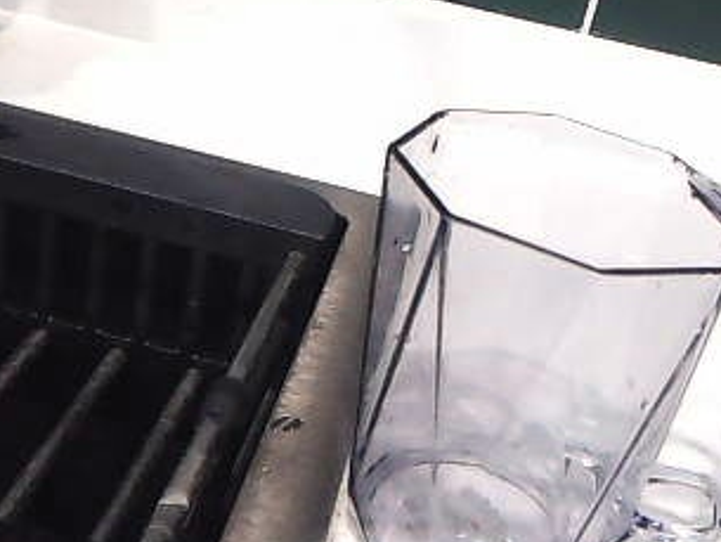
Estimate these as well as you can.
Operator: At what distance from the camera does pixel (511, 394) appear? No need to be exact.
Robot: 9 inches.
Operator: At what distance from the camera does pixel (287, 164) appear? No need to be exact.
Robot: 18 inches.
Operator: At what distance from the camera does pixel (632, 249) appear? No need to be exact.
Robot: 10 inches.
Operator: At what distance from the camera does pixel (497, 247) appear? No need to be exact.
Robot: 8 inches.
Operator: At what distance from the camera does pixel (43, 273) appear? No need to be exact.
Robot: 17 inches.
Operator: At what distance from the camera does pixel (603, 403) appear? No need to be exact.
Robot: 9 inches.
